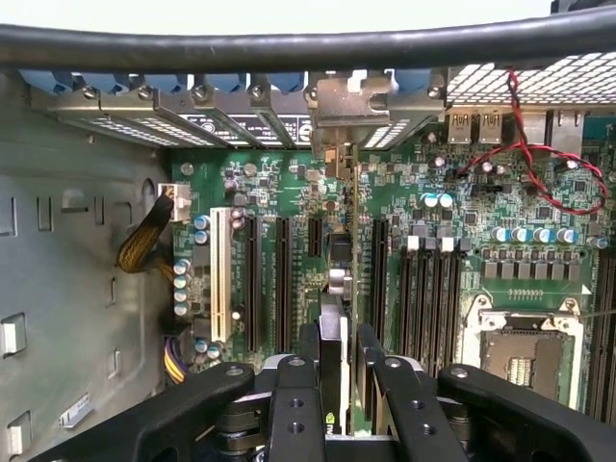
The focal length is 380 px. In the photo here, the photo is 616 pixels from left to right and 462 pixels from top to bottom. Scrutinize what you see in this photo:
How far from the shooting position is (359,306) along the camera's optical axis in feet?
0.811

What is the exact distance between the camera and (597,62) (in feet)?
0.441

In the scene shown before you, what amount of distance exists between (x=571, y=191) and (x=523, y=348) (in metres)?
0.105

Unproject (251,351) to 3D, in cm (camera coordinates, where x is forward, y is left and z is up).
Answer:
(25.2, 3.7, -7.8)

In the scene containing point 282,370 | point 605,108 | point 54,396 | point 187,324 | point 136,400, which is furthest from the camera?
point 187,324

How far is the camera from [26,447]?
14.0cm

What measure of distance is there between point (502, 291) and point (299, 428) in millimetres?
208

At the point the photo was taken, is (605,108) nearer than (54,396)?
No

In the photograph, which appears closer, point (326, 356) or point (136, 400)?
point (326, 356)

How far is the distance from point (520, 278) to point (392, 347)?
0.305 ft

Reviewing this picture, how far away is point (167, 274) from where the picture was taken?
9.95 inches

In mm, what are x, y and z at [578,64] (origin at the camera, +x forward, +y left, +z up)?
(138, -100, 63)

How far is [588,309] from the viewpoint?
24.1 cm

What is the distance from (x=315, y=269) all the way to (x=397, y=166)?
8.5 cm

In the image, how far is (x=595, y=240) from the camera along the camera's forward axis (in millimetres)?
232

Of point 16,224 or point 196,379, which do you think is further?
point 16,224

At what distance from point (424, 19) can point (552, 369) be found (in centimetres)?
24.7

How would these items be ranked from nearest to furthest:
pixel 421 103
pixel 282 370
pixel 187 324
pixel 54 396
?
pixel 282 370 → pixel 421 103 → pixel 54 396 → pixel 187 324

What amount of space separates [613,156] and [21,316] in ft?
1.049

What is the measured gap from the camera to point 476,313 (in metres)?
0.244

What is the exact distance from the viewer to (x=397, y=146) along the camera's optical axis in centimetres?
23.8

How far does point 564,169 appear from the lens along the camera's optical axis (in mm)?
226

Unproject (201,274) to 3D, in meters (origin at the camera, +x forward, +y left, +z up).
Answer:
(0.252, 0.070, -0.026)
